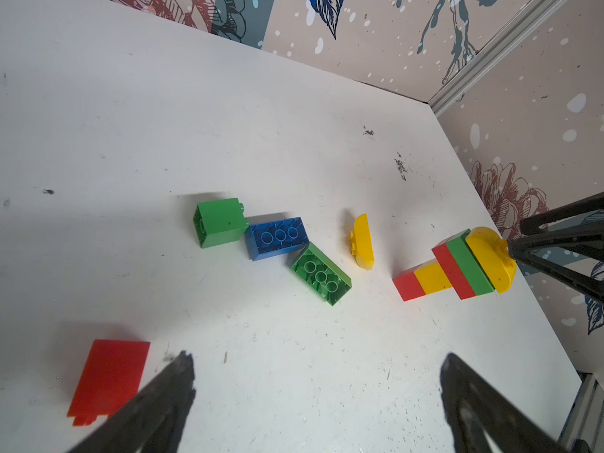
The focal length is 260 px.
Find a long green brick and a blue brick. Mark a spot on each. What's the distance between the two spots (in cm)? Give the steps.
Long green brick: at (472, 269), depth ≈ 28.1 cm
Blue brick: at (273, 238), depth ≈ 27.4 cm
Offset in the image plane ≈ 22.1 cm
Depth offset = 28.1 − 27.4 = 0.7 cm
Total distance = √(offset in the image plane² + depth offset²) = √(22.1² + 0.7²) = 22.1 cm
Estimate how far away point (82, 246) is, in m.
0.202
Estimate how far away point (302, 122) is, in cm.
41.1
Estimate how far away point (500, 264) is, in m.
0.264
